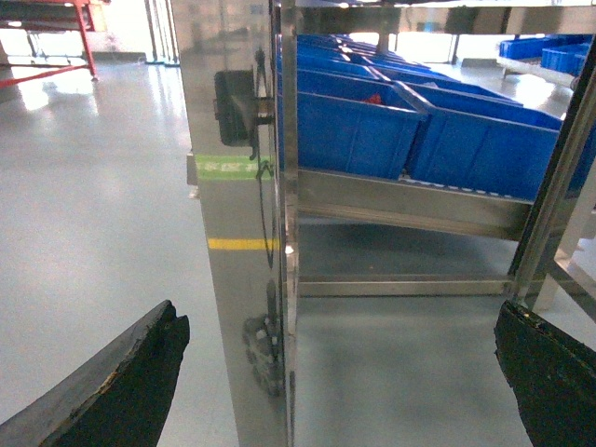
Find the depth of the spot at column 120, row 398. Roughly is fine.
Maybe 0.07m.
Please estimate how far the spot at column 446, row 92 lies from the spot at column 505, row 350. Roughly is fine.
Roughly 1.15m.
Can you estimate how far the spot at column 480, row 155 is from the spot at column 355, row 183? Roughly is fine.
Looks like 0.30m.
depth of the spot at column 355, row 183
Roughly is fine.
Roughly 0.83m.
